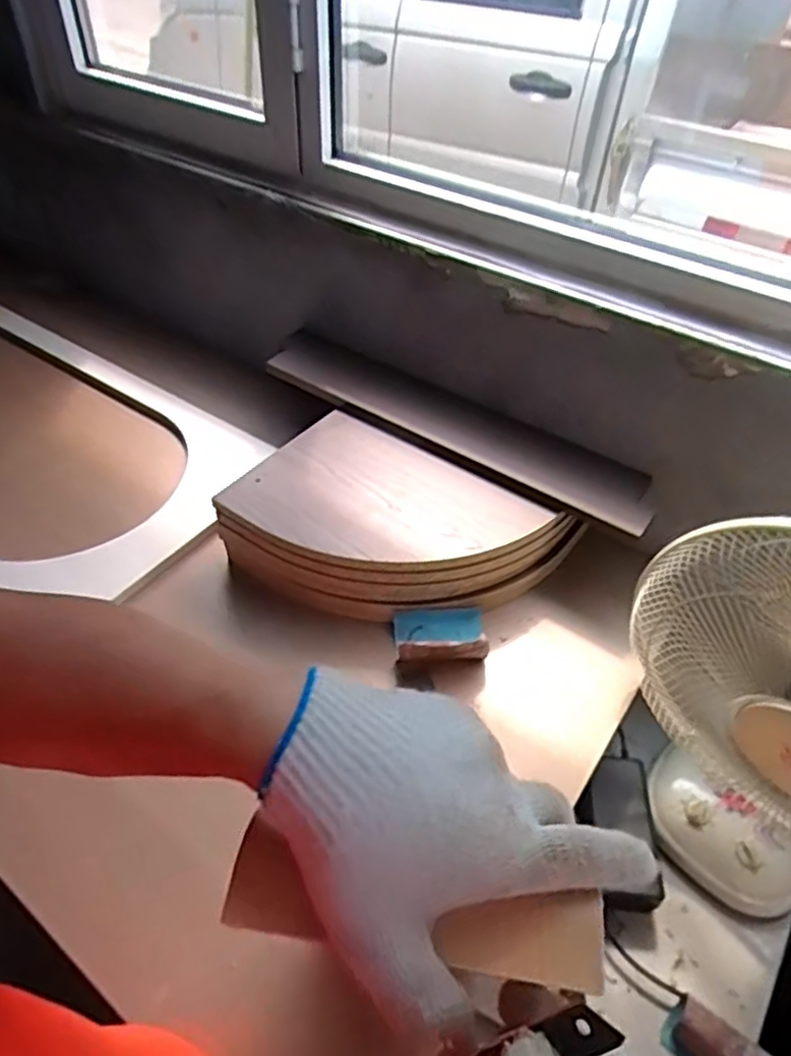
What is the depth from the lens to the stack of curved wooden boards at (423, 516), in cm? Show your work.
Opposite edges: (214, 500), (587, 526)
Physical span across the view ≈ 50.5 cm
Span in pixels = sqrt((587 - 214)^2 + (526 - 500)^2) = 374 px
Focal length ≈ 670 px
Distance = focal length * physical span / span in pixels = 670 * 50.5 / 374 = 90.5 cm
